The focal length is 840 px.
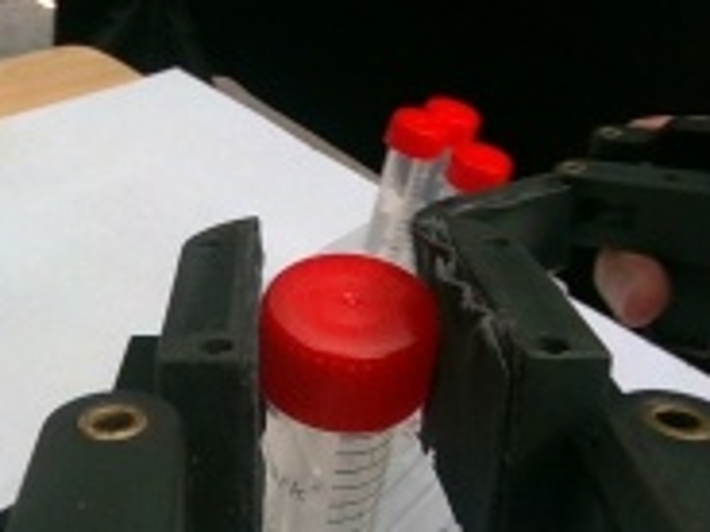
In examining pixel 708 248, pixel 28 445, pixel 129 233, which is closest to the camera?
pixel 708 248

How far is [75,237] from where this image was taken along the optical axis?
0.404 metres

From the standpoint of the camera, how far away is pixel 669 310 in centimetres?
21.7

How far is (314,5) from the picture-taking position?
1.240 metres

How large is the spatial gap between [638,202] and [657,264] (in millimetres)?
17

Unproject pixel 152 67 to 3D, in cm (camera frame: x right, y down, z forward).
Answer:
(-38.0, -37.1, 152.7)

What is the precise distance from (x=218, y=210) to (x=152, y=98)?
0.129 meters

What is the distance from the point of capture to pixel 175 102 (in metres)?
0.545

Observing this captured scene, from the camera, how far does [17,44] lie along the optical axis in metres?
1.868

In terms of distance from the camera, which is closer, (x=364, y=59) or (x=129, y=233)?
(x=129, y=233)

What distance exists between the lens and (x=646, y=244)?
0.210 meters

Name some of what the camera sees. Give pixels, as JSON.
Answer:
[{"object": "red cap", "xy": [345, 341]}]

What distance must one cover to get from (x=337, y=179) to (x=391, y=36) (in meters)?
0.696

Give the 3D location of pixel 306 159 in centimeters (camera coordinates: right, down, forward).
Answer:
(-3.2, -6.7, 52.9)

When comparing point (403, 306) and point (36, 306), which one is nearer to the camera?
point (403, 306)

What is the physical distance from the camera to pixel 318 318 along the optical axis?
8.3cm

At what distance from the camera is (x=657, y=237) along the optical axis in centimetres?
20.8

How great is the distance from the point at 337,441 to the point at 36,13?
218.8cm
